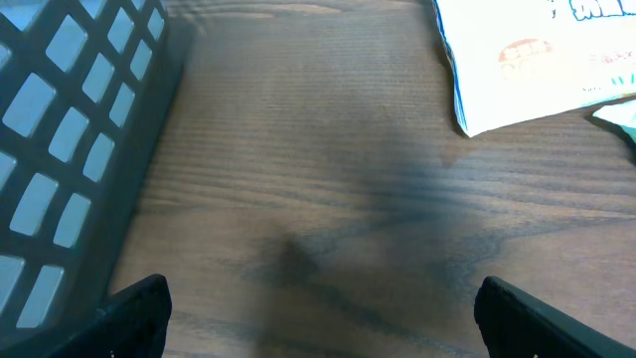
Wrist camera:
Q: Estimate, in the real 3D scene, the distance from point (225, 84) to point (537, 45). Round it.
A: 21 cm
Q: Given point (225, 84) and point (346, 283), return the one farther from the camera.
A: Point (225, 84)
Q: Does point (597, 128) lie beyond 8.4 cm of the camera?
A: Yes
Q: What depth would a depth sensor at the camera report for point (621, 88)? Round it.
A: 19 cm
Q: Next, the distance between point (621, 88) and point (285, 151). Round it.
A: 21 cm
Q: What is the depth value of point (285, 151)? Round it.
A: 22 cm
